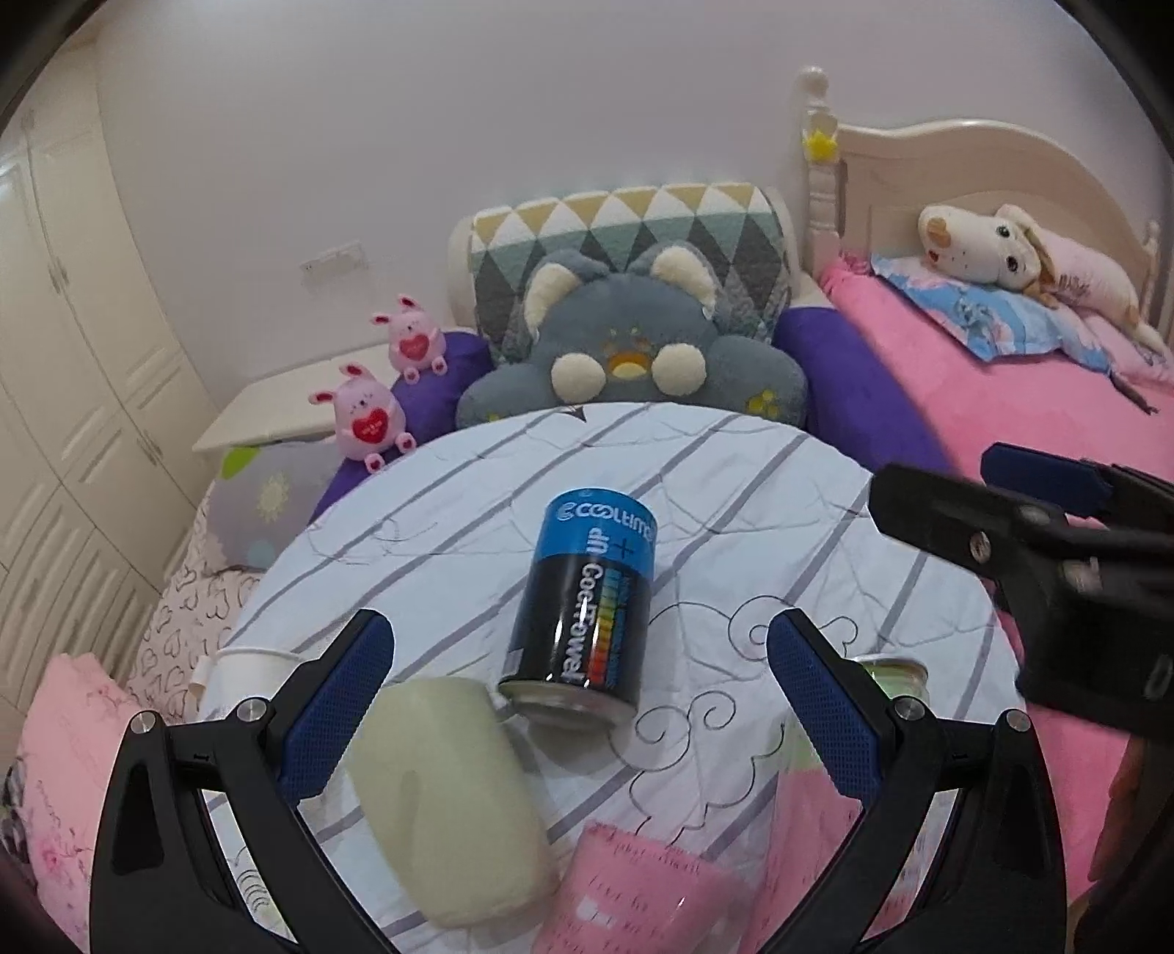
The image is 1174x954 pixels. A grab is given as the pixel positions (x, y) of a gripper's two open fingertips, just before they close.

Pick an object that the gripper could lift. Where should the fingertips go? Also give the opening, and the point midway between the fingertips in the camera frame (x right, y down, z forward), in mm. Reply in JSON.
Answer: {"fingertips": [[511, 607], [671, 616]], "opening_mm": 83, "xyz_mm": [6, 65, 221]}

